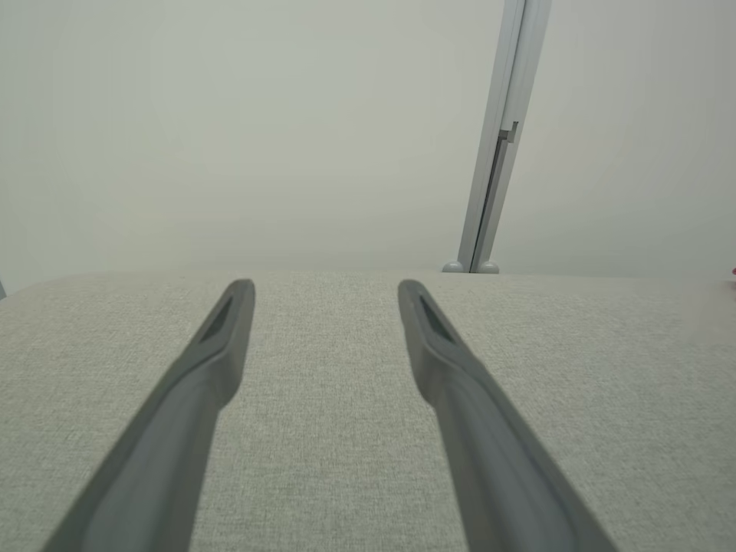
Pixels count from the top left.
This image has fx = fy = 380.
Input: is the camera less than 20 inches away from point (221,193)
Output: no
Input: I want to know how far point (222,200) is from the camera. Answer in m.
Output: Along the camera's viewing axis, point (222,200) is 0.680 meters out.
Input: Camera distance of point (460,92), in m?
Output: The range from the camera to point (460,92) is 0.615 meters.
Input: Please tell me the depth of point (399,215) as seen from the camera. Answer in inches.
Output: From where the picture was taken, point (399,215) is about 28.1 inches away.
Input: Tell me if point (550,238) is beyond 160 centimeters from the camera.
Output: no
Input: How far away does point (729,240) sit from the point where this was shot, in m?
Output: The estimated depth of point (729,240) from the camera is 0.778 meters.
